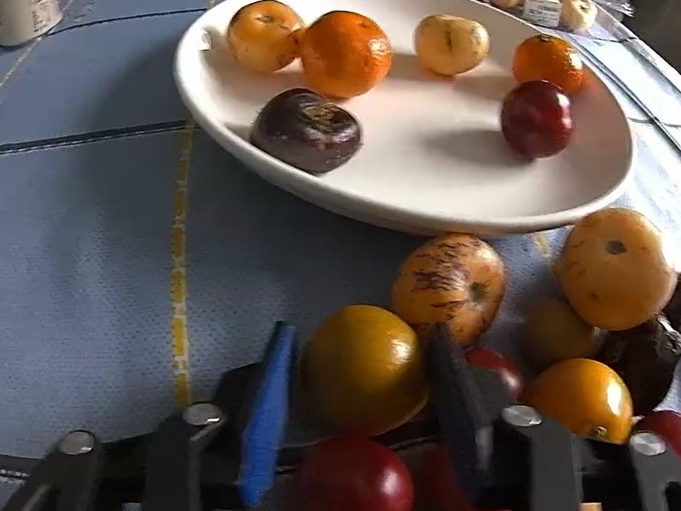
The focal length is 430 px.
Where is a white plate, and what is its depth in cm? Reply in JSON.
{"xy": [605, 182], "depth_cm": 18.1}
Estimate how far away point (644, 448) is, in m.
0.06
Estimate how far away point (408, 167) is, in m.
0.20
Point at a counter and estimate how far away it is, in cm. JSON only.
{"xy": [10, 237], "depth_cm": 14.5}
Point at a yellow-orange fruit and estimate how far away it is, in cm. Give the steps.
Pixel: (364, 366)
Endpoints: (307, 385), (424, 352)
Size in pixels = √((424 − 307)² + (385 − 352)²) = 122 px
Actual size ≈ 3.3 cm
Depth = focal length × actual size ÷ size in pixels = 430 × 3.3 ÷ 122 = 11.6 cm
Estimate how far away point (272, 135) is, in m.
0.16
